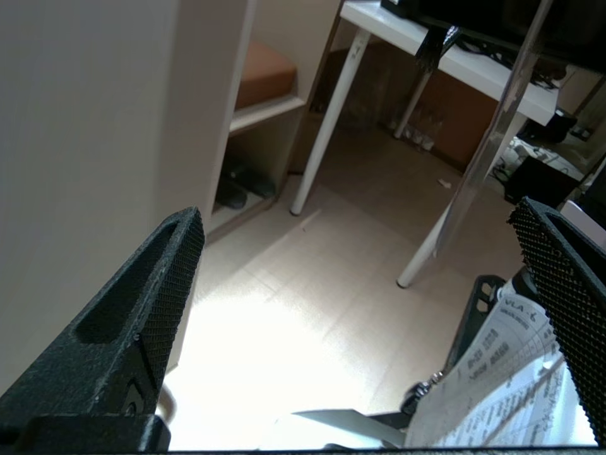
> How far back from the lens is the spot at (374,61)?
It's 192.5 cm away.
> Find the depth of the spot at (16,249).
42.0 cm.
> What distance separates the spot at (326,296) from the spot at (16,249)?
Roughly 95.4 cm in a straight line.
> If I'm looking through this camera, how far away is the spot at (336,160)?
Approximately 185.9 cm.
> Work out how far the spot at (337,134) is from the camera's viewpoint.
Somewhere near 203.6 cm.
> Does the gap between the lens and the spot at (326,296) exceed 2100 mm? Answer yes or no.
no
